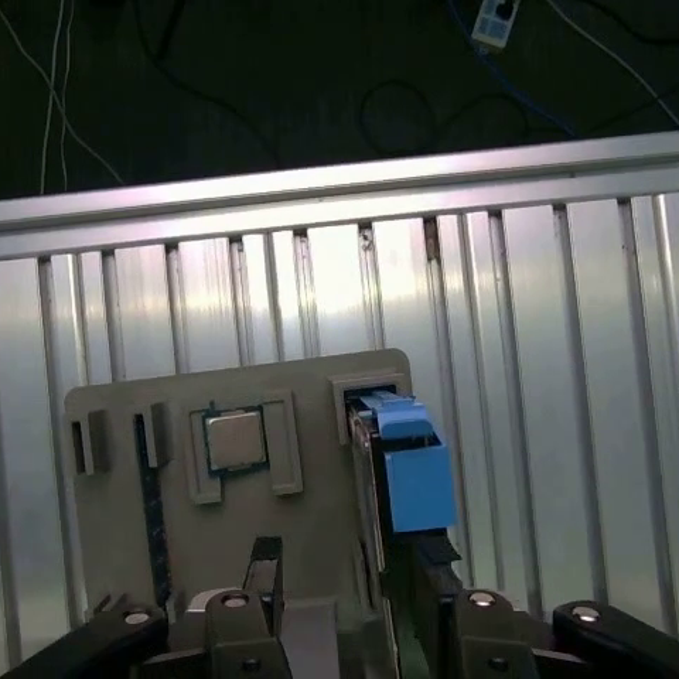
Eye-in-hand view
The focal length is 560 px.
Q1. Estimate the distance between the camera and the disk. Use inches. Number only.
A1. 7.1

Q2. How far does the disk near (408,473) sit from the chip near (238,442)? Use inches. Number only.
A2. 6.3

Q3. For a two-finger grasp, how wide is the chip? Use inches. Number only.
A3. 1.3

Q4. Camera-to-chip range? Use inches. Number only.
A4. 12.7

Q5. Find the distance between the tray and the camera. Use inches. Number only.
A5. 13.2

